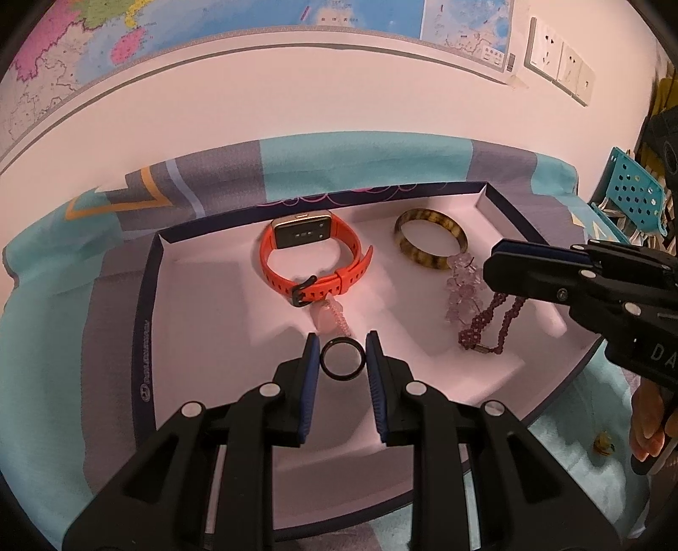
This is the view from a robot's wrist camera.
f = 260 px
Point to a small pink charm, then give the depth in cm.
column 329, row 316, 14.5 centimeters
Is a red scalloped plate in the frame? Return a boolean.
False
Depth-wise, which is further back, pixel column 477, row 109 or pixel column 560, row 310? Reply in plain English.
That's pixel column 477, row 109.
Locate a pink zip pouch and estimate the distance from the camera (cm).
I can't answer that: there isn't a pink zip pouch in the photo.
